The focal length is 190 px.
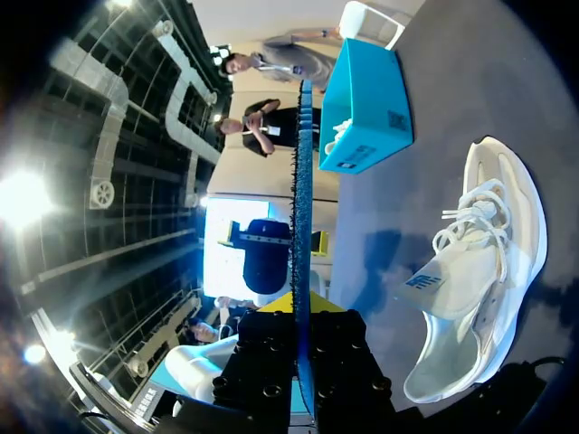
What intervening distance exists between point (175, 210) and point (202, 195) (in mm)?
1110

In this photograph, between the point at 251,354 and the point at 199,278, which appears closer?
the point at 251,354

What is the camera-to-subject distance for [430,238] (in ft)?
0.905

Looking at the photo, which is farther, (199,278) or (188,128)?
(199,278)

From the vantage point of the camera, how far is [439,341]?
0.137m

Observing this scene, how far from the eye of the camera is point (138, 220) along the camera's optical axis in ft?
11.746

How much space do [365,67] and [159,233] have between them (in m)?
5.907

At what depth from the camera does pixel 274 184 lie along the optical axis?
195.7 centimetres

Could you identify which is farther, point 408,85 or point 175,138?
point 175,138

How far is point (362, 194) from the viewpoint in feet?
2.009

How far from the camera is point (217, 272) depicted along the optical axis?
5.828 feet

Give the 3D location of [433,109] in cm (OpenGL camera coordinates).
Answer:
(24.1, 20.7, -24.1)

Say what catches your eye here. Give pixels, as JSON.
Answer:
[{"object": "shoe", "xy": [479, 272]}, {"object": "insole", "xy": [300, 208]}]

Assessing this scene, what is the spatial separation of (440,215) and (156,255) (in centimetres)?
597.8

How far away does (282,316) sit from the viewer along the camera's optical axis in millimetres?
80

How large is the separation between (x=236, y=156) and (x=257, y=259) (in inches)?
82.26

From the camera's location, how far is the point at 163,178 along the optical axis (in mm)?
4212

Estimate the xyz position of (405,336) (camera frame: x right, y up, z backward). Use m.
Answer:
(0.206, -0.228, -0.288)
